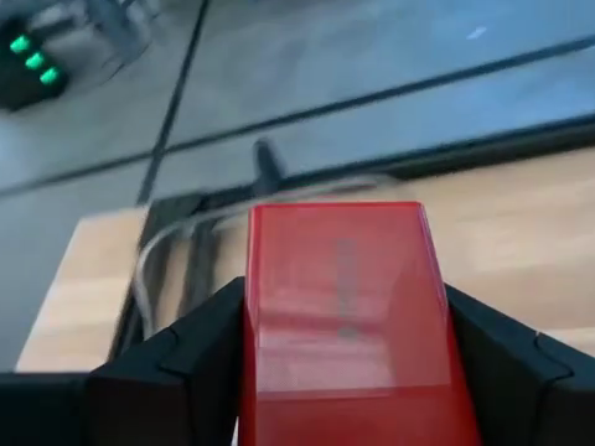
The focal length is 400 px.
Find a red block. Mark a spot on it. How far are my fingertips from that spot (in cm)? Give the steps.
Where the fingertips would meet: pixel (338, 297), depth ~ 11.0 cm
Red block: pixel (353, 382), depth ~ 8.1 cm
Forward = object depth - fingertip depth = 8.1 - 11.0 = -2.9 cm
Right of the fingertips ~ 0.0 cm
Down from the fingertips ~ 1.2 cm
Distance = sqrt(forward**2 + right**2 + down**2) = sqrt((-2.9)**2 + 0.0**2 + 1.2**2) = 3.1 cm
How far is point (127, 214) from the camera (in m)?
0.448
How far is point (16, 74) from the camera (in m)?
2.761
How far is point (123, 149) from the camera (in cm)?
220.0
